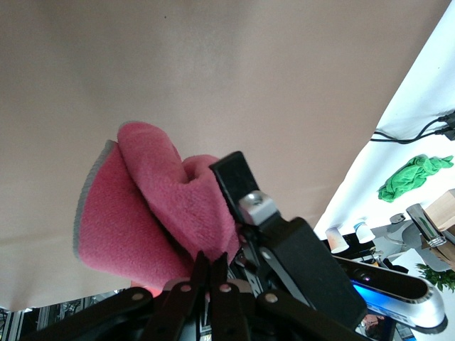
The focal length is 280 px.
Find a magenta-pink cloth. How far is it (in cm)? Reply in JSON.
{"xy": [152, 209], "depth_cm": 16.6}
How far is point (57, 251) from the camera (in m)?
0.73
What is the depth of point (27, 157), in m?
0.46
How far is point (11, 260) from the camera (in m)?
0.71
